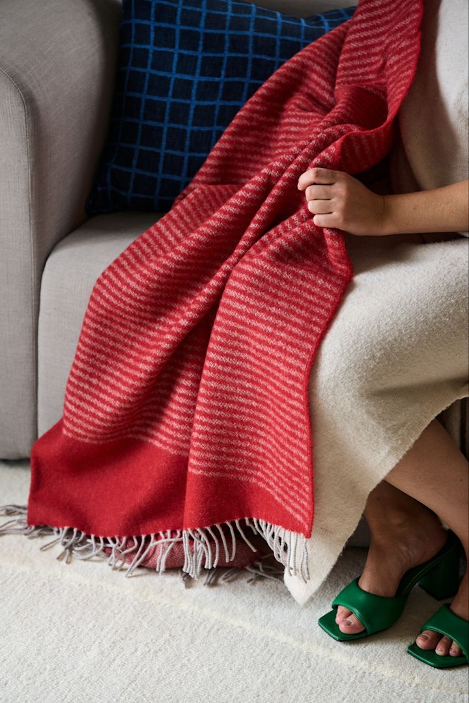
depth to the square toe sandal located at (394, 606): 1.39 metres.
